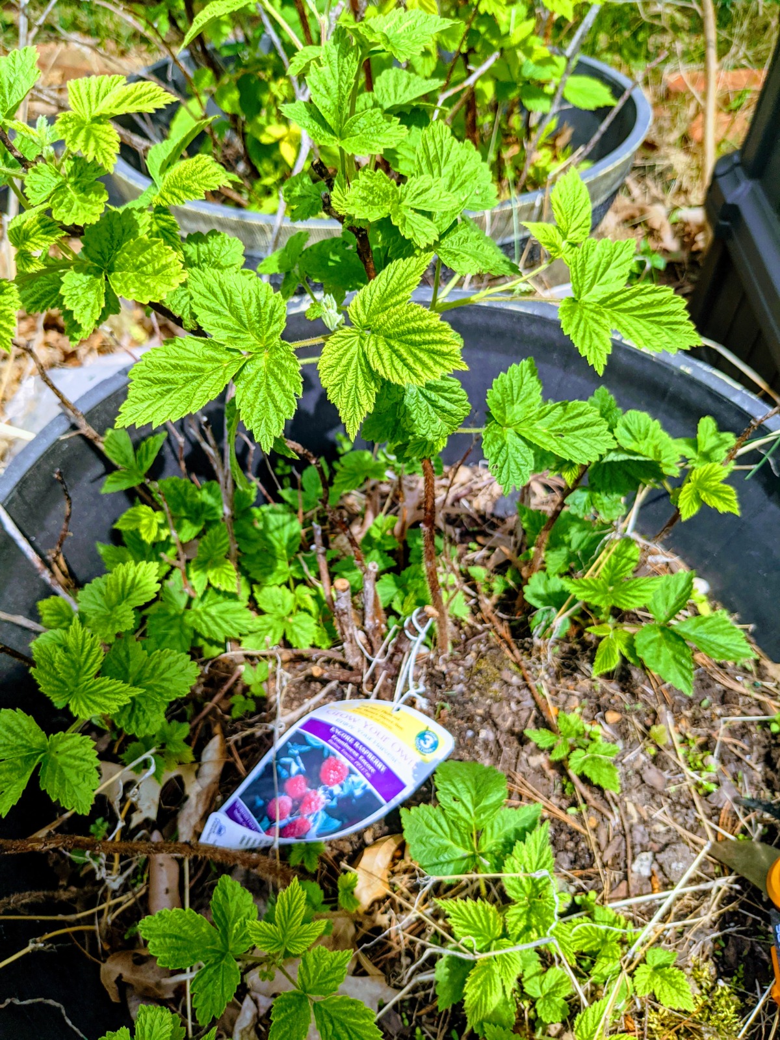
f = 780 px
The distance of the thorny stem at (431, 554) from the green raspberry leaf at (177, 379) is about 17.0 cm.
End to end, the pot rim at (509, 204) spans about 43.2 cm.
